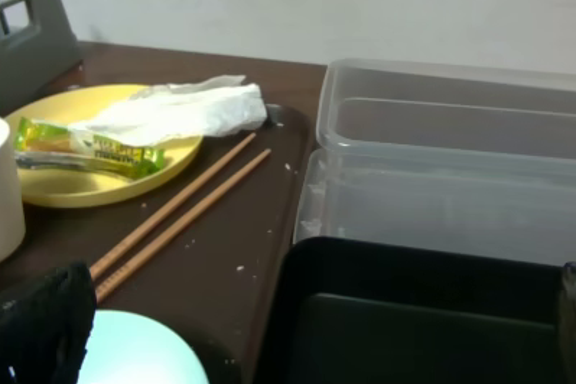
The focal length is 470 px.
Query: Sideways, where's the yellow plate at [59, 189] compared to the fingertips (centimetres)?
Result: 20.6 to the left
Query: How far forward until the jaws are level with the yellow plate (centimetres)? Number only.
Result: 24.4
